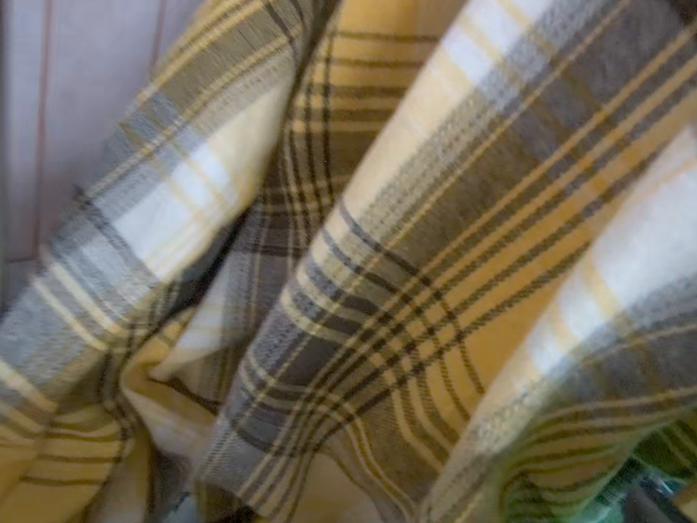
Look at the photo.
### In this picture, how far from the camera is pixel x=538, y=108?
11.7 cm

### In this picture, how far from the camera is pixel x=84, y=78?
35.7 cm

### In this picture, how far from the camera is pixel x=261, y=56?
17.4 cm

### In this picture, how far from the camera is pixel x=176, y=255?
18.8 cm

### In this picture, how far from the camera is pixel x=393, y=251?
14.6 cm

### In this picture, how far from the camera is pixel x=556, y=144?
11.8 cm

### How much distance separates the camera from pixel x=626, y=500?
8.3 cm

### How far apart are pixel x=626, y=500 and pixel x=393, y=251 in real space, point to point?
8.9 cm

